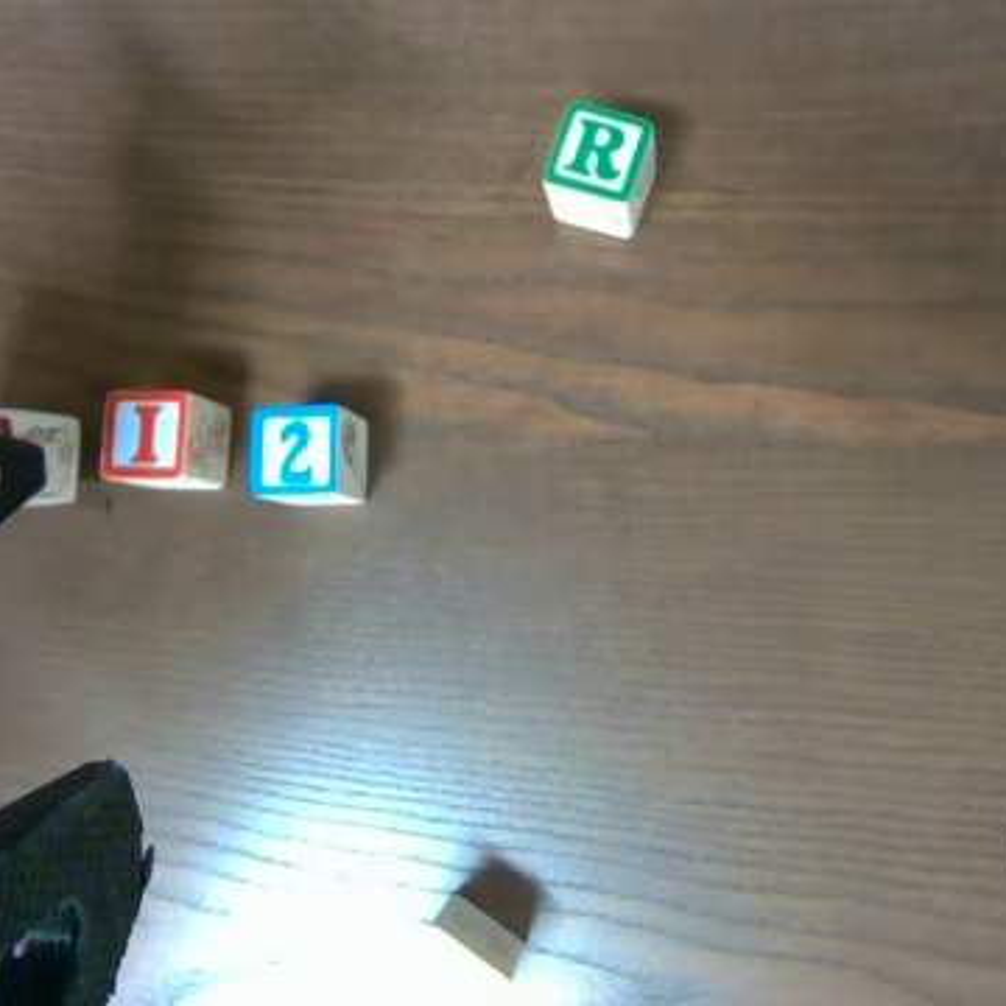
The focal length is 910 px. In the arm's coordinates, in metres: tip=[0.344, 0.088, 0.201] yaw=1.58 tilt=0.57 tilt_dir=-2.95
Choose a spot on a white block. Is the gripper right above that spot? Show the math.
White block: pixel (311, 437)
Going straight down, the gripper lands at: (643, 689)
Gap right in the picture ≈ -0.105 m
Gap up in the picture ≈ 0.081 m
Picture right, in the arm's axes = (cos(yaw), sin(yaw)) = (cos(1.58), sin(1.58)) = (-0.009, 1.000)
Picture up, in the arm's axes = (-sin(yaw), cos(yaw)) = (-1.000, -0.009)
Move = gap right * picture right + gap up * picture up = -0.105 * (-0.009, 1.000) + 0.081 * (-1.000, -0.009) = (-0.080, -0.106) m
Goal = tip + move = (0.344, 0.088) + (-0.080, -0.106) = (0.264, -0.018) m
Distance to move = sqrt((-0.080)^2 + (-0.106)^2) = 0.133 m
Lined up (within 0.02 m)? 0.133 >= 0.02, so no
